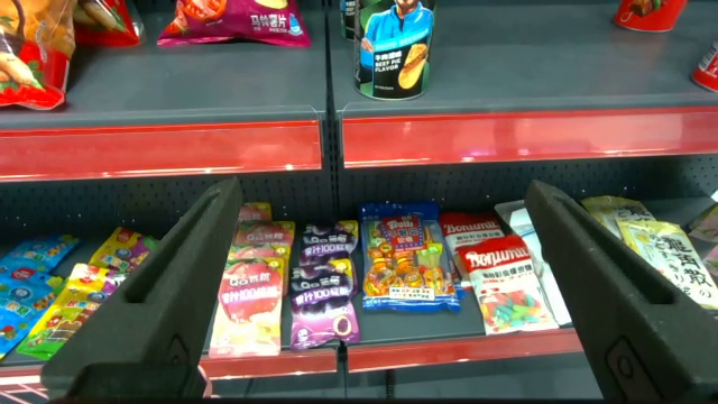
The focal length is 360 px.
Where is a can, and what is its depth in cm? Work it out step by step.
Pixel: (393, 21)
Edge pixels: (355, 49), (430, 49)
Apparent size = 430 - 355 = 75 px
True size: about 6.1 cm
Depth = focal length * true size / apparent size = 360 * 6.1 / 75 = 29.3 cm
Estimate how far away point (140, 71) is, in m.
0.36
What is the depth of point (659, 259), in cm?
68.3
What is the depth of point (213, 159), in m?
0.29
